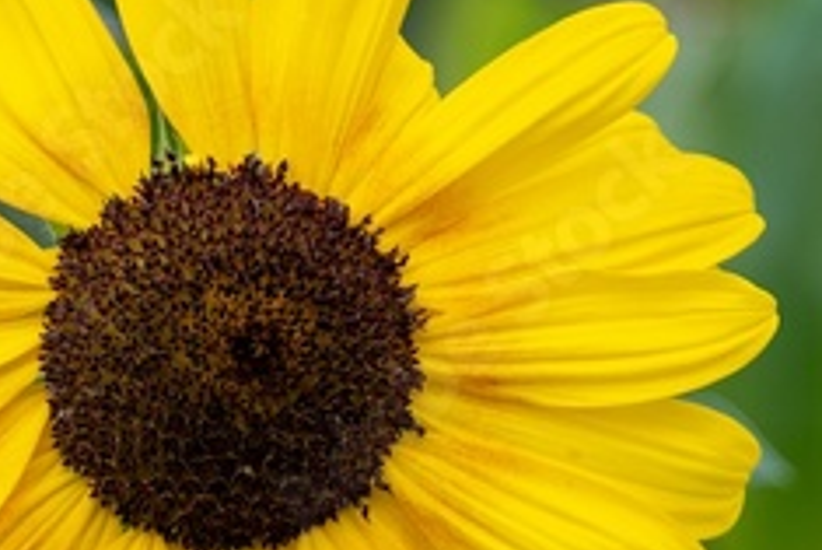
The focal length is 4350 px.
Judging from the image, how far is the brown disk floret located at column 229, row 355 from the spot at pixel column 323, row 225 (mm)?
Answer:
14
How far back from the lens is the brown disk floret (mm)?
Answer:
394
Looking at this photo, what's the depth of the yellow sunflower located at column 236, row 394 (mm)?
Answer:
395
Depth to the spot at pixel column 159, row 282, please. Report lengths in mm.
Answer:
391
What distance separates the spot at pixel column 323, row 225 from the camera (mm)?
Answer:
393
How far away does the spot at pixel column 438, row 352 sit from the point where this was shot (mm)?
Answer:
393
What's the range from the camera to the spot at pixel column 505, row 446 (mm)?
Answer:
392
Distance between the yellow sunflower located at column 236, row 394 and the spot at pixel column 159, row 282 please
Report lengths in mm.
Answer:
12
